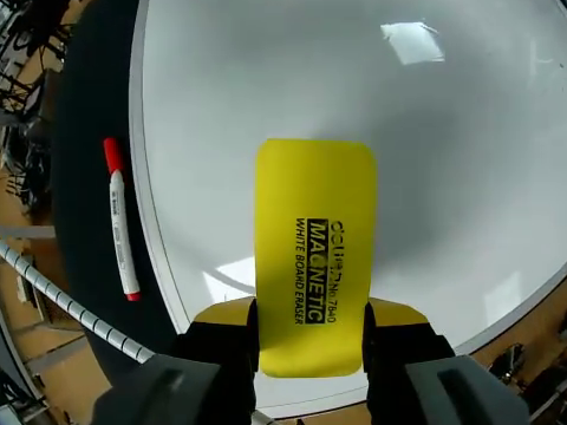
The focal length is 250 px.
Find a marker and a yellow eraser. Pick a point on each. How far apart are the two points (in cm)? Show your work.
Marker: pixel (130, 285), depth: about 16.2 cm
Yellow eraser: pixel (313, 184), depth: about 9.0 cm
Difference in the image plane: about 17.6 cm
Depth difference = 16.2 - 9.0 = 7.2 cm
Distance = sqrt(difference in the image plane^2 + depth difference^2) = sqrt(17.6^2 + 7.2^2) = 19.0 cm
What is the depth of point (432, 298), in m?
0.166
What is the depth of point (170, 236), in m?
0.171
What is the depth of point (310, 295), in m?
0.087
